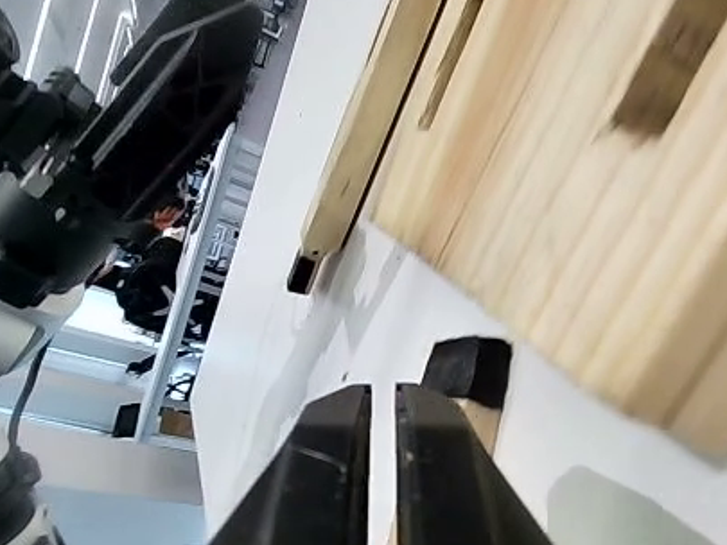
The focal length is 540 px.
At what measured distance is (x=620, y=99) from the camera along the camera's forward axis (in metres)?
0.091

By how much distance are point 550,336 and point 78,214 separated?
23.9 centimetres

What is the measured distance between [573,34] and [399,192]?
7.6 centimetres

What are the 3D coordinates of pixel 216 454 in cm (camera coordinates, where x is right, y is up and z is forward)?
(-12.2, -15.0, 43.6)

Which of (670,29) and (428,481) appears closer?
(428,481)

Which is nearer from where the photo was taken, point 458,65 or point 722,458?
point 722,458

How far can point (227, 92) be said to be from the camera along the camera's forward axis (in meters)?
0.247

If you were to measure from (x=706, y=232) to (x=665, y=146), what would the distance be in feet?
0.054

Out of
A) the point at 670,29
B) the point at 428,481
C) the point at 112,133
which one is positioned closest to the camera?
the point at 428,481

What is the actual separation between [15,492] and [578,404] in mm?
323

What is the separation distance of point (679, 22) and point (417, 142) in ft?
0.319

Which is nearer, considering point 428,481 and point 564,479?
point 428,481

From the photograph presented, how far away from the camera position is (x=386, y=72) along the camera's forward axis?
10.44 inches

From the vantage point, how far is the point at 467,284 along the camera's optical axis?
0.124 meters

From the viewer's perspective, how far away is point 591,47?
0.345 feet

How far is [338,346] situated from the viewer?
249 millimetres

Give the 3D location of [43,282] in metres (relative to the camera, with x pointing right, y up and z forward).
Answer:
(-0.161, -0.006, 0.285)

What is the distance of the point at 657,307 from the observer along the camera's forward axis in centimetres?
7.0

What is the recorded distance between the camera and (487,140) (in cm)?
13.8

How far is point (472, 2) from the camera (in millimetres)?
170

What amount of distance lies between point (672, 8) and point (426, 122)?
9.7 cm

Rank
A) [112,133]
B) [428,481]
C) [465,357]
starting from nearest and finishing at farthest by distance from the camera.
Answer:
[428,481] → [465,357] → [112,133]

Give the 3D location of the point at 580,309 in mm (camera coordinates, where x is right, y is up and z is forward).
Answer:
(34, -6, 84)
